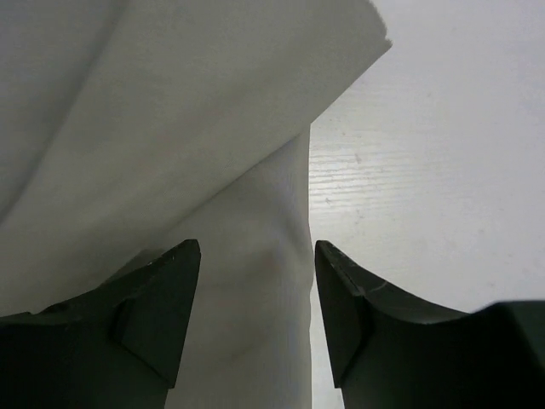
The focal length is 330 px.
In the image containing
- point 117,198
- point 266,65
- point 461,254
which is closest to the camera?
point 117,198

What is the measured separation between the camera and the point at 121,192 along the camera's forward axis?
7.36 inches

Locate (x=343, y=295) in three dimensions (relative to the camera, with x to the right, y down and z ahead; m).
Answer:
(0.020, 0.025, 0.096)

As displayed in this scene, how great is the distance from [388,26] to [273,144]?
14.0 centimetres

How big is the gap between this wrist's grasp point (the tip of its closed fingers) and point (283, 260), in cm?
6.1

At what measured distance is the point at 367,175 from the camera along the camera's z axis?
24.4cm

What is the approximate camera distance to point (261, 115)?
213 mm

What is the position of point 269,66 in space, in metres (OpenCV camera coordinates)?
(-0.003, -0.090, 0.209)

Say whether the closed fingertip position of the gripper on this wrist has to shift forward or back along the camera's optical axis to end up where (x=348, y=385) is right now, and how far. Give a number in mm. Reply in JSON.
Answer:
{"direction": "back", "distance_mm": 58}

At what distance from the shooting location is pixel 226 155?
206 millimetres

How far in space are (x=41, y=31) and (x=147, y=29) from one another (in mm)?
60

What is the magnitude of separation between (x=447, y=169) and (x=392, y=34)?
11.3 centimetres

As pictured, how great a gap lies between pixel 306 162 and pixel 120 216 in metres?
0.12

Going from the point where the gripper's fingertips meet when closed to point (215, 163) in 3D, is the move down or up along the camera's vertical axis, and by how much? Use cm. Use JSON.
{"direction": "up", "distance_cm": 4.4}

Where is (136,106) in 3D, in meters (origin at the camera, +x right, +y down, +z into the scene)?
(-0.080, -0.059, 0.191)

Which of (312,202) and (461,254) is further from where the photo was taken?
(461,254)

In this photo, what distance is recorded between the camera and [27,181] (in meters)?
0.18

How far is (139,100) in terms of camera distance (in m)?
0.19

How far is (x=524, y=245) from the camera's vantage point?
27.1 cm

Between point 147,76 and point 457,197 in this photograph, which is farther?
point 457,197

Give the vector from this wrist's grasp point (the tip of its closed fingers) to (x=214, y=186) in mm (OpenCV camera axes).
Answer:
(-31, -30, 55)

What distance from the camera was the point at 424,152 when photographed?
0.26 m

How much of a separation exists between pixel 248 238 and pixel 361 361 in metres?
0.13

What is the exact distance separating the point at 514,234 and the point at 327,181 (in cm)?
16.7

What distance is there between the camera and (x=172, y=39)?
0.645ft

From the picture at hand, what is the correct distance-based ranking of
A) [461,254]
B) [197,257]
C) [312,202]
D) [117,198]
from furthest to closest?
[461,254] → [312,202] → [117,198] → [197,257]

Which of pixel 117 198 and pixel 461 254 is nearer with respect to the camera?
pixel 117 198
